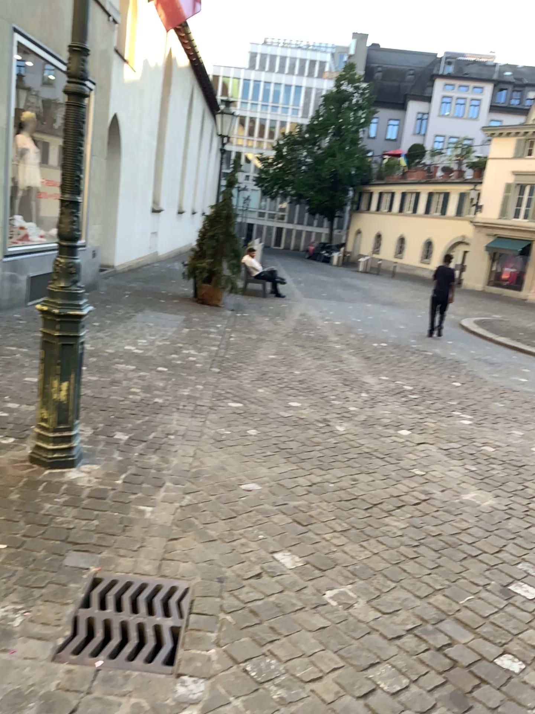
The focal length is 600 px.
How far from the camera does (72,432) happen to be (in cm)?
342

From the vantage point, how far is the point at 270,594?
2240 mm

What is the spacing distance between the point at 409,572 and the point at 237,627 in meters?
0.90

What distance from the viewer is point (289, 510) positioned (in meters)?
3.01

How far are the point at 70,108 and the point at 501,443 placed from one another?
387 centimetres

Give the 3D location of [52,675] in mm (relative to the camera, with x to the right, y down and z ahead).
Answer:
(-608, 927, 1700)

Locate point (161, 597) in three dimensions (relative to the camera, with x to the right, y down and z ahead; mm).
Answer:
(-376, 887, 2141)

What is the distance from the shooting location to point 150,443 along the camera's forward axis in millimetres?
3650

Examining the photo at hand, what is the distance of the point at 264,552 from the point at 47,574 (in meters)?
0.88

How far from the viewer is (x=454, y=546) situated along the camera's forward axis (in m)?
2.86

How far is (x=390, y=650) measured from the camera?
6.61 feet

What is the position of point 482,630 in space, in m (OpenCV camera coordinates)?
(0.80, 1.05, 2.22)

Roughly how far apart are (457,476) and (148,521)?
2.11 m

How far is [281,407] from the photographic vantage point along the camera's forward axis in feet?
16.1

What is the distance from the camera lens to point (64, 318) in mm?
2967

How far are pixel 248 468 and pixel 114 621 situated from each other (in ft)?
5.15

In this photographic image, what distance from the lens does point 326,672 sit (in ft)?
6.07

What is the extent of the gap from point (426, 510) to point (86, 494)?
1780mm
